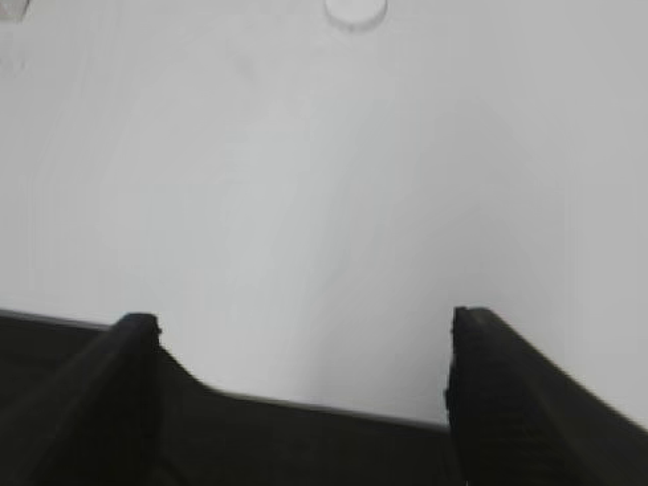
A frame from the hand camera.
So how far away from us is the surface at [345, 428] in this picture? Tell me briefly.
In camera coordinates, the surface at [345, 428] has a depth of 0.544 m.
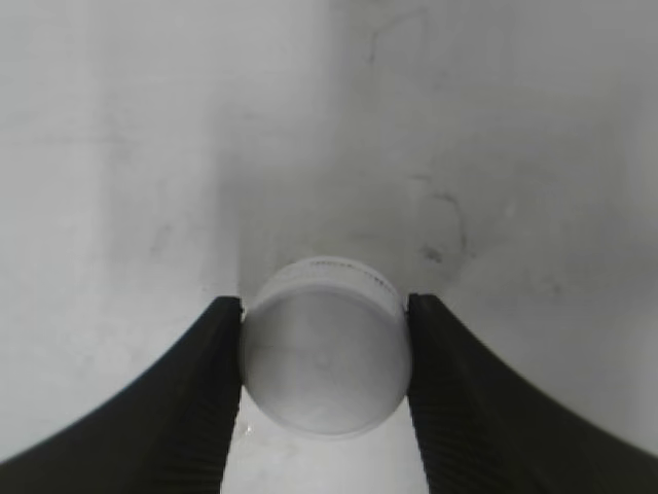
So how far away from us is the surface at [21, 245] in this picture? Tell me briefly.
In camera coordinates, the surface at [21, 245] has a depth of 0.135 m.
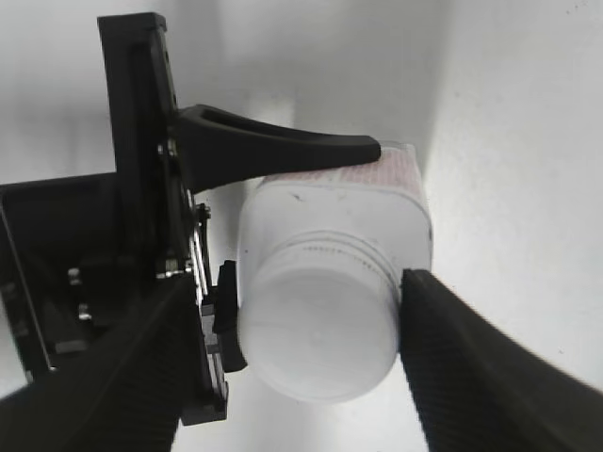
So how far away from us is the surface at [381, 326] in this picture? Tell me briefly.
In camera coordinates, the surface at [381, 326] has a depth of 0.105 m.
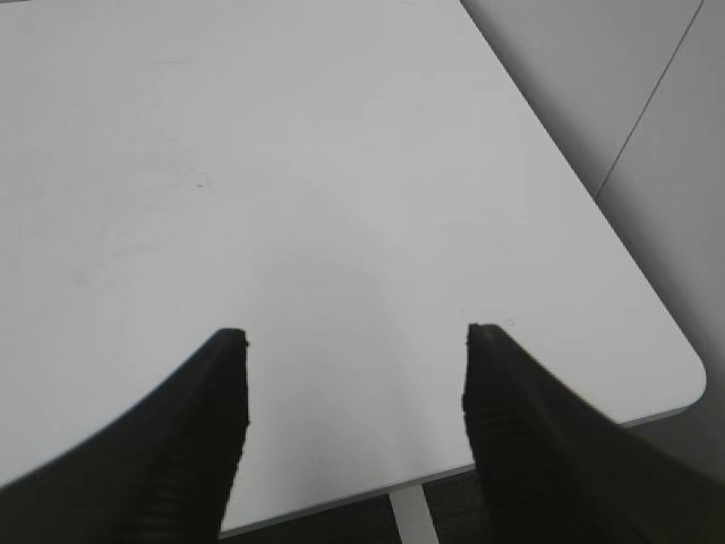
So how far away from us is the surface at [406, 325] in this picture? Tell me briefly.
In camera coordinates, the surface at [406, 325] has a depth of 0.387 m.
